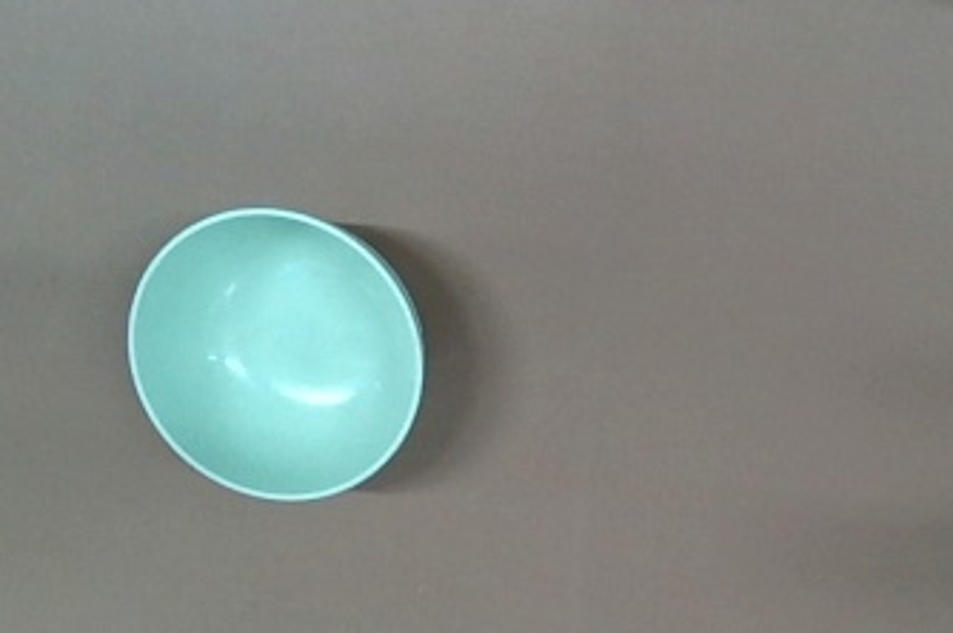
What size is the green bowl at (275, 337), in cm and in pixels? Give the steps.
True size ≈ 13.1 cm
Edge pixels: (129, 354), (420, 354)
Size in the image = 420 − 129 = 291 px
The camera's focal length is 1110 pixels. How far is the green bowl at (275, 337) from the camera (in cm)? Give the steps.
Depth = focal length × true size ÷ size in the image = 1110 × 13.1 ÷ 291 = 50.0 cm
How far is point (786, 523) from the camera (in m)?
0.555
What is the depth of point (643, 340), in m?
0.535
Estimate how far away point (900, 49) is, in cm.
49.2
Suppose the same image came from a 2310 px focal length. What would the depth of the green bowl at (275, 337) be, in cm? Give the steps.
Depth = focal length × true size ÷ size in the image = 2310 × 13.1 ÷ 291 = 104.0 cm
